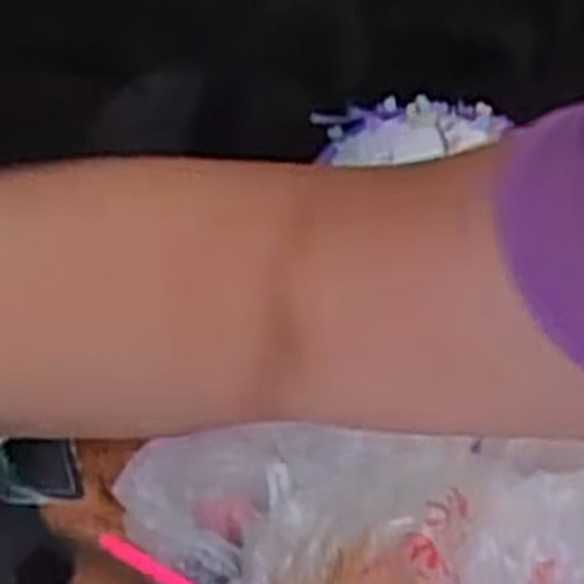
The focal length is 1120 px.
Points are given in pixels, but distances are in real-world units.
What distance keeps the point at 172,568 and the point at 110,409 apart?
19.4 cm

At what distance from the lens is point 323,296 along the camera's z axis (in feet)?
1.08

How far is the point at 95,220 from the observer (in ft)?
1.06

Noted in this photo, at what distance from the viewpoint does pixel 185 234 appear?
33.0 cm

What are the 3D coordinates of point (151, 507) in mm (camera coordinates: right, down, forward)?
(-66, 102, 524)

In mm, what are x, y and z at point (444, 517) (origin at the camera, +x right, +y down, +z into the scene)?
(62, 92, 448)

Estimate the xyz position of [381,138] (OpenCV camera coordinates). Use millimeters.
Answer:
(52, -87, 655)

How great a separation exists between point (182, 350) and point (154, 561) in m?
0.21

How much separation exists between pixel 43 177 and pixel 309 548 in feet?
0.75

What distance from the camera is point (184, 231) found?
1.085 feet

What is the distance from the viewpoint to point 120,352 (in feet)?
1.04

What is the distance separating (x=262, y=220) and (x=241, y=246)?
0.036ft

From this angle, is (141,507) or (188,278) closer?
(188,278)

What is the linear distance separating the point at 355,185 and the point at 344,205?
1.2 cm

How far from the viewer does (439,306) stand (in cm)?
33.1

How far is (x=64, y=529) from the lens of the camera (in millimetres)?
641

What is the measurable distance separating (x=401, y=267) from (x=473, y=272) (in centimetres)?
2.1

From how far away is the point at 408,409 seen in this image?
34.1 centimetres

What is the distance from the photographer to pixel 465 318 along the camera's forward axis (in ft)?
1.08
